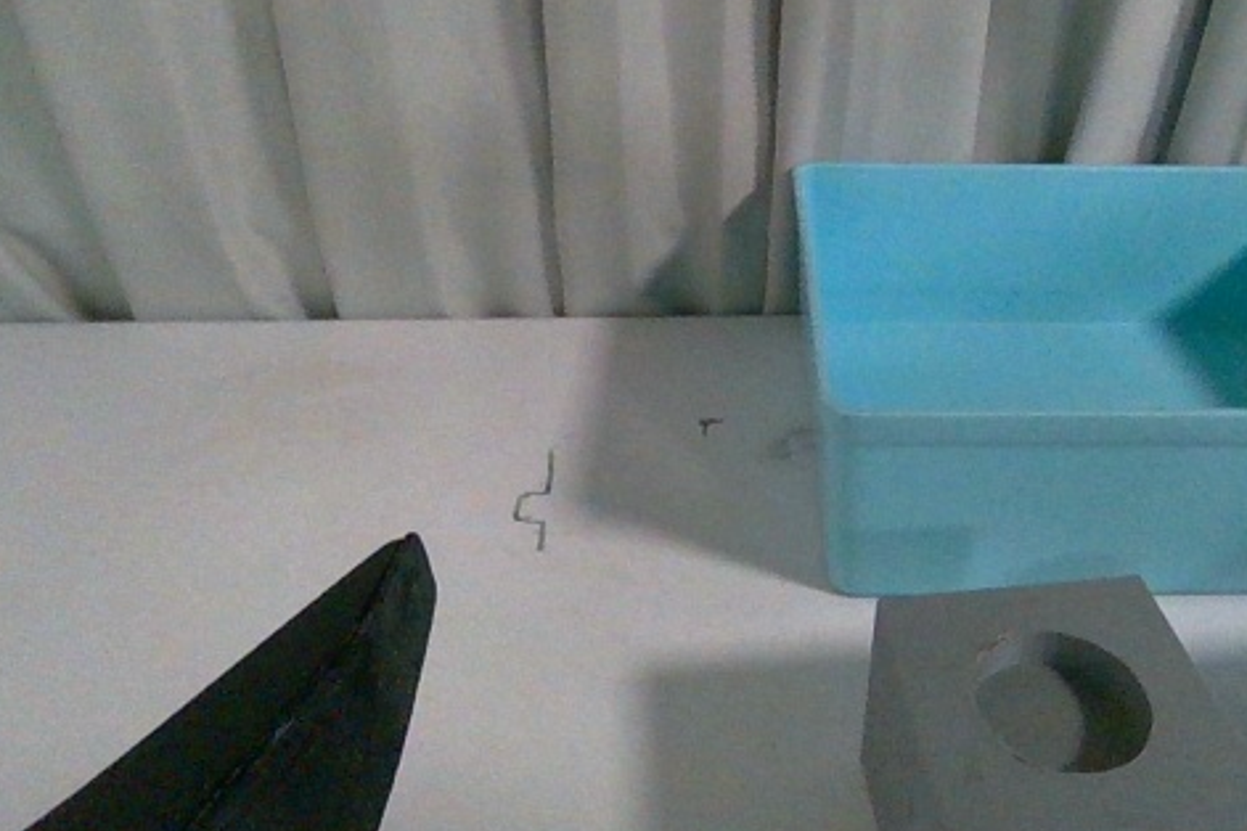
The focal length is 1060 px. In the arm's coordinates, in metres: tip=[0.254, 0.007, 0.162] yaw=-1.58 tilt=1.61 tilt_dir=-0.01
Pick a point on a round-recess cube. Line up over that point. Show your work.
Round-recess cube: pixel (1049, 787)
Going straight down, the gripper lands: below the image
Offset right in the image ≈ 0.078 m
Offset up in the image ≈ 0.109 m
Image right, in the arm's axes = (cos(yaw), sin(yaw)) = (cos(-1.58), sin(-1.58)) = (-0.009, -1.000)
Image up, in the arm's axes = (-sin(yaw), cos(yaw)) = (1.000, -0.009)
Move = offset right × image right + offset up × image up = 0.078 × (-0.009, -1.000) + 0.109 × (1.000, -0.009) = (0.108, -0.079) m
New position = tip + move = (0.254, 0.007) + (0.108, -0.079) = (0.362, -0.072) m
Length of the move = √(0.108² + (-0.079)²) = 0.134 m
Lined up already (within 0.02 m)? 0.134 ≥ 0.02, so no
